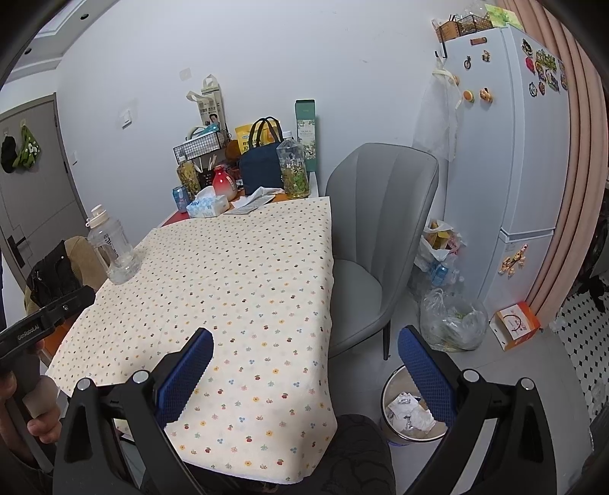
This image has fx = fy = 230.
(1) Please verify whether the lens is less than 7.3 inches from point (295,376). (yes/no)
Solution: No.
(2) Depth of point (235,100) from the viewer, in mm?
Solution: 916 millimeters.
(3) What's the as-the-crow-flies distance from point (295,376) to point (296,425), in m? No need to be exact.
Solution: 0.07 meters.
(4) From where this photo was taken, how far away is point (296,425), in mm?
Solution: 223 millimeters.
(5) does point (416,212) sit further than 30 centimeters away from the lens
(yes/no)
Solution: Yes.
